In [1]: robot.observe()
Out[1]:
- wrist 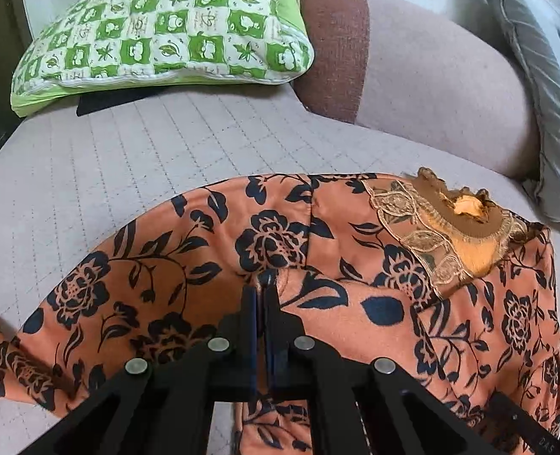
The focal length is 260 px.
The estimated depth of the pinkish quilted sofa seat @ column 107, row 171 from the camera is 0.233 meters.
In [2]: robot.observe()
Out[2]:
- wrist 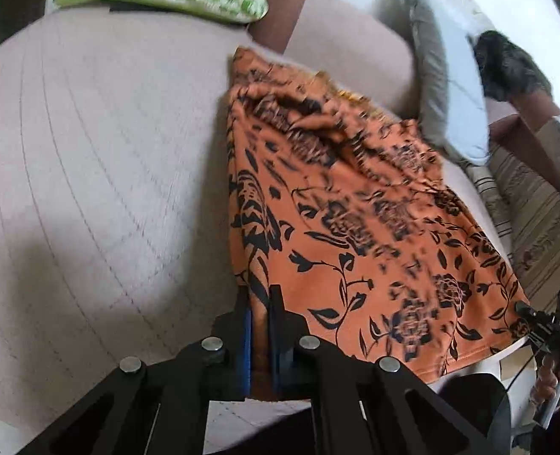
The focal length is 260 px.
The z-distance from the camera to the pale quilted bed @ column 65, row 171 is 0.161 meters.
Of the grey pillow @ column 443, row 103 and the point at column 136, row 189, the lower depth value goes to the point at column 136, row 189.
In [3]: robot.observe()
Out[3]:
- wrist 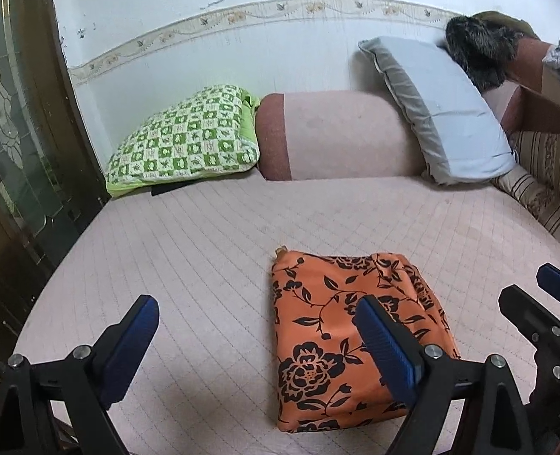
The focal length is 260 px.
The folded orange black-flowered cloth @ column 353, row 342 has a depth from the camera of 0.268 meters.
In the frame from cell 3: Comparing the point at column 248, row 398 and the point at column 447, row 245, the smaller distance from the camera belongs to the point at column 248, row 398.
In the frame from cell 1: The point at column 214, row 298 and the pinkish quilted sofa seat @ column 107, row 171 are 0.188 meters apart.
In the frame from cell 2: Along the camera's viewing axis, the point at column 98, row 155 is 0.184 meters out.
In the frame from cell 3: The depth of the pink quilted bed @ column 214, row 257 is 0.496 meters.
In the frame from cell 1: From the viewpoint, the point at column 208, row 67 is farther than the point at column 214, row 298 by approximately 0.082 meters.
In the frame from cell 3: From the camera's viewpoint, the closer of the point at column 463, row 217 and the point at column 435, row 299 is the point at column 435, row 299.
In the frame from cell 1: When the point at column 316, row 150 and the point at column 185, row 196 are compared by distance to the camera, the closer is the point at column 185, row 196.
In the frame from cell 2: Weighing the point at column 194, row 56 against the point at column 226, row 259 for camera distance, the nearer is the point at column 226, row 259.
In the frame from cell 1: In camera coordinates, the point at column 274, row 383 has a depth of 0.065 meters.
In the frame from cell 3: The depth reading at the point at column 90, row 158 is 0.934 meters.
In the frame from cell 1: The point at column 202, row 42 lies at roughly 0.243 meters from the camera.
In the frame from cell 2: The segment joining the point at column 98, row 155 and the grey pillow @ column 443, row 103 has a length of 0.767 meters.
